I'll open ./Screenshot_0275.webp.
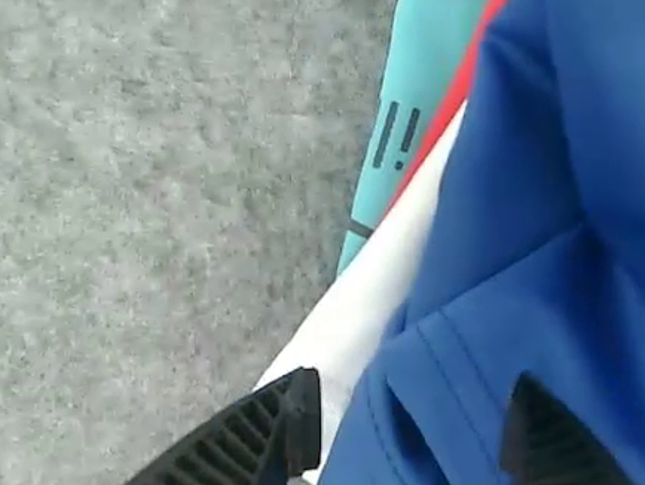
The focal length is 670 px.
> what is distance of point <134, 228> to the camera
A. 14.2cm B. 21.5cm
B
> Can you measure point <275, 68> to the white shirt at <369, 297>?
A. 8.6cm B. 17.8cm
A
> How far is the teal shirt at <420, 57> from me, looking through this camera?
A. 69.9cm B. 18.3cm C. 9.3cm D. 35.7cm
B
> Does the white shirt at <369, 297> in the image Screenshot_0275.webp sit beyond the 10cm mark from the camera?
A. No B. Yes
B
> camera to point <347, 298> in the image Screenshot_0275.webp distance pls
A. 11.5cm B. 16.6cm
B
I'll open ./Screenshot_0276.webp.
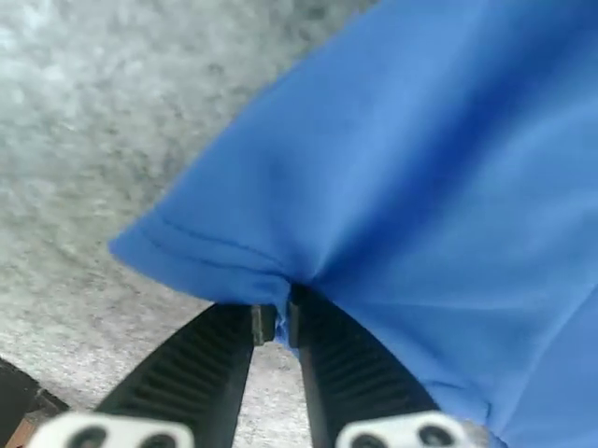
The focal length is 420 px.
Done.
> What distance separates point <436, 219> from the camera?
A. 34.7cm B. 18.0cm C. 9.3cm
C
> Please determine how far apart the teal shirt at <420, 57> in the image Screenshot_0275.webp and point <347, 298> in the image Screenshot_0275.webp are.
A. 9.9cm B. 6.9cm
B
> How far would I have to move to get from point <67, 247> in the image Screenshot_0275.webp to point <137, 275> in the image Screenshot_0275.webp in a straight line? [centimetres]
2.3cm
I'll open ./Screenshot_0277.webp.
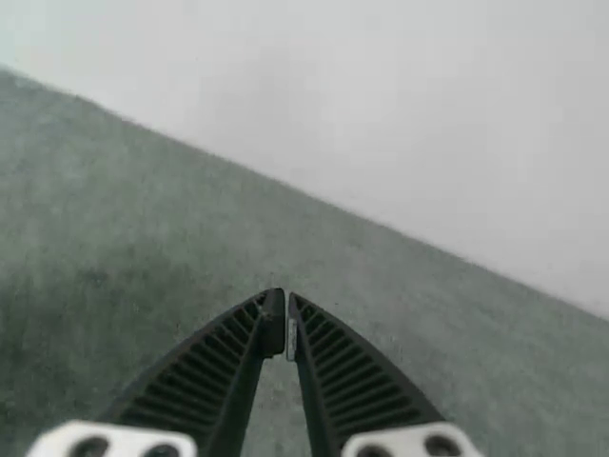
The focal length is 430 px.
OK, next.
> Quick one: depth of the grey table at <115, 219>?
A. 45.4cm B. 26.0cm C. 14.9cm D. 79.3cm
A
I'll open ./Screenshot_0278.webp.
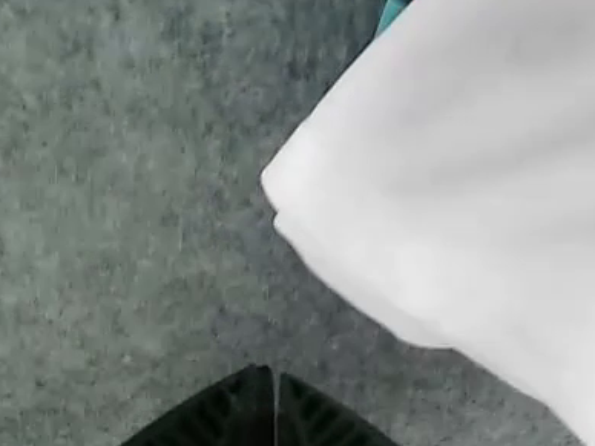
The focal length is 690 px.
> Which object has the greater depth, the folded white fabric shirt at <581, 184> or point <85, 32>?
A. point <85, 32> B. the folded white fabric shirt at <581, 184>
A
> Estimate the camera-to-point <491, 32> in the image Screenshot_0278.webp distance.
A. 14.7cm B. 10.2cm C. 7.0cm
A
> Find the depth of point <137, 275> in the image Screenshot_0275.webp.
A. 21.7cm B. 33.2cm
A
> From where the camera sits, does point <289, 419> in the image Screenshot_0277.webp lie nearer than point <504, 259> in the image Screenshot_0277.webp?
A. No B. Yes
B
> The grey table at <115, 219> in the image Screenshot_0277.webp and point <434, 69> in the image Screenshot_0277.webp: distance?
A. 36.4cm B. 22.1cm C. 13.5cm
A
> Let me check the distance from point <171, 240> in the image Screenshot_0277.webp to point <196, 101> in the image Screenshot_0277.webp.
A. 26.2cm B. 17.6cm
B
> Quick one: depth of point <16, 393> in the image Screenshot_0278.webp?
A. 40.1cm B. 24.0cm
B
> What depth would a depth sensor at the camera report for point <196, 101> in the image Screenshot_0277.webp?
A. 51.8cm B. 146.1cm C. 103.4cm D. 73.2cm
A
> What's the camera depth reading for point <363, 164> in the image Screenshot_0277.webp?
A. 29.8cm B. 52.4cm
B
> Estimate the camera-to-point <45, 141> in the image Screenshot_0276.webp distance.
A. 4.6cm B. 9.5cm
B
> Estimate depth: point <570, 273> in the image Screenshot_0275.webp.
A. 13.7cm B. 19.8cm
A
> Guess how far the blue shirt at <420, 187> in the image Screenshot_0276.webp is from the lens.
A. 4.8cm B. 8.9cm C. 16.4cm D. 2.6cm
B
